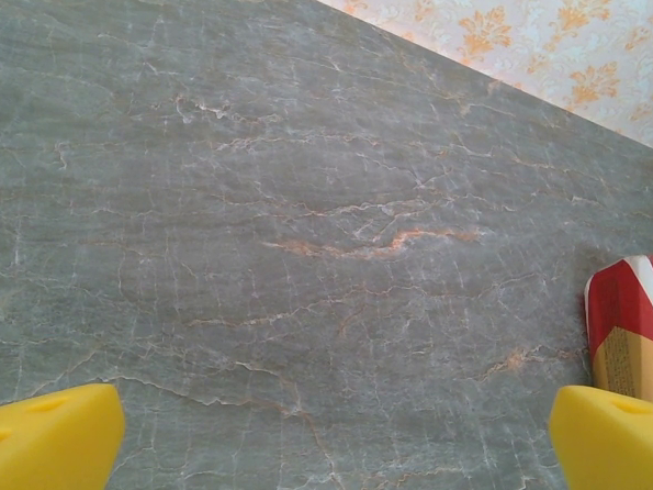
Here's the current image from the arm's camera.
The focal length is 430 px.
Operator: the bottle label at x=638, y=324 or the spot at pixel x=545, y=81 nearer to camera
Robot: bottle label at x=638, y=324
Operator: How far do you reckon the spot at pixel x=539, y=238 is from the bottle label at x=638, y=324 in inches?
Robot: 4.3
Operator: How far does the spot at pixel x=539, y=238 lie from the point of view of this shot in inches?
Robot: 14.3
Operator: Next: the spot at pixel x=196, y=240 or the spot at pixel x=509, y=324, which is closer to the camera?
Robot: spot at pixel x=196, y=240
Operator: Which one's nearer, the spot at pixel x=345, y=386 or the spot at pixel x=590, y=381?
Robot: spot at pixel x=345, y=386
